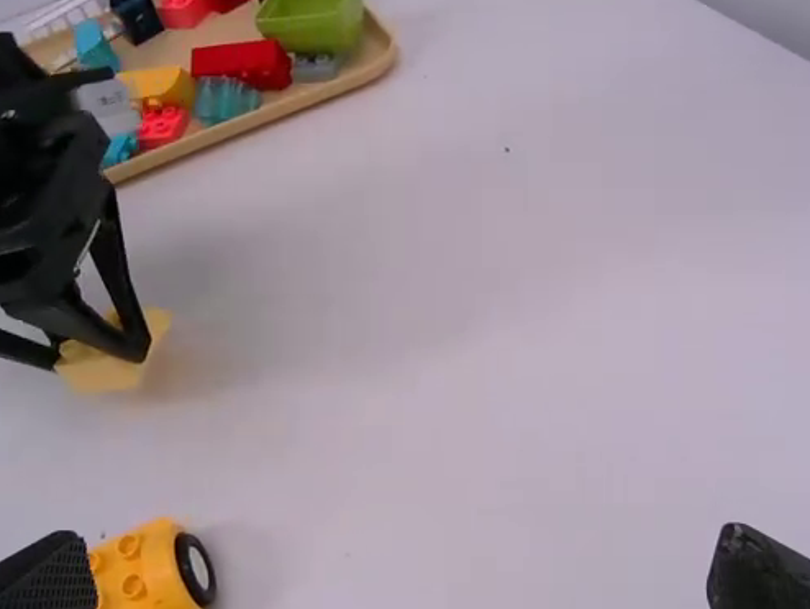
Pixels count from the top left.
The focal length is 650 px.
Question: hmm, the yellow block at [164, 86]... left of my hand or right?
Options: right | left
Answer: left

Question: How far must the jaws travel forward to reach the level of the yellow block at [164, 86]?
Options: 8 inches | 16 inches
Answer: 16 inches

Question: Vertical offset of the yellow block at [164, 86] w.r.t. gripper axis, end-effector frame.
Options: up 1 inch | down 1 inch
Answer: up 1 inch

